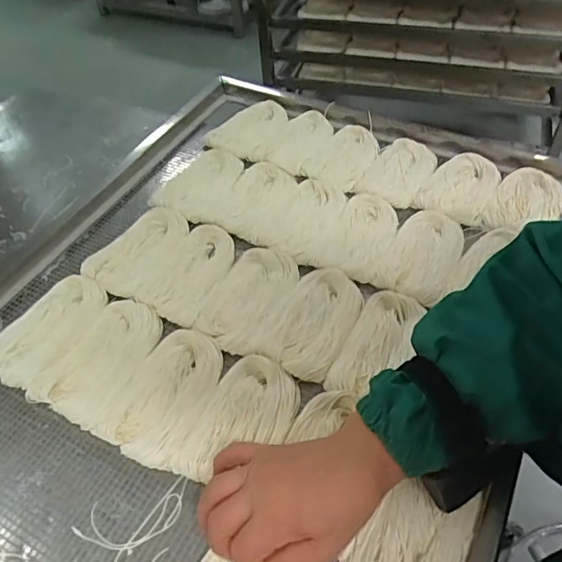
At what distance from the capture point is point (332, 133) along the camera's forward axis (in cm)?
80.7

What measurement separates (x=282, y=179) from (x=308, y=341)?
0.273 metres

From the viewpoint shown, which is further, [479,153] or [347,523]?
[479,153]

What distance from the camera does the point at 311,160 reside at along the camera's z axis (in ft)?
2.423

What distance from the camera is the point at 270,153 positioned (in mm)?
751

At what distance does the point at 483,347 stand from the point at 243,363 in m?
0.243

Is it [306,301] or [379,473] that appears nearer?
[379,473]

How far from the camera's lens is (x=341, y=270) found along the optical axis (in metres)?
0.588

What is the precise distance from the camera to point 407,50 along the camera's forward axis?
157.5 centimetres

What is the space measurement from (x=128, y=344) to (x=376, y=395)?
11.32 inches

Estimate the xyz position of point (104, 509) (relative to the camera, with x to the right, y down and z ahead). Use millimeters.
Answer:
(-154, 200, 444)

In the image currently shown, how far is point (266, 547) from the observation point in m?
0.357

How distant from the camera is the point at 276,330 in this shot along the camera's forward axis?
544 mm

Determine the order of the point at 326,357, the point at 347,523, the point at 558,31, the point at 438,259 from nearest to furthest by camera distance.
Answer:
the point at 347,523, the point at 326,357, the point at 438,259, the point at 558,31

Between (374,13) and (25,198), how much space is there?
4.437 feet

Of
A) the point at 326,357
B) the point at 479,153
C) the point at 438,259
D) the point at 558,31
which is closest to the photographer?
the point at 326,357

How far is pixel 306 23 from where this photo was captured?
1.680 meters

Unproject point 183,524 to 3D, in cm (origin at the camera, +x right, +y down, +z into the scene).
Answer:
(-8.3, 20.8, 43.3)

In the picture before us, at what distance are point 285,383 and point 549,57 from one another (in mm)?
1382

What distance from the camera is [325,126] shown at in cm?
81.0

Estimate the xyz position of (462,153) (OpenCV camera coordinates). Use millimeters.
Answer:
(267, -188, 751)

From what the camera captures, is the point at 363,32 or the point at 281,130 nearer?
the point at 281,130

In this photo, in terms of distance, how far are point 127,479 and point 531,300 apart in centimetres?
37.1
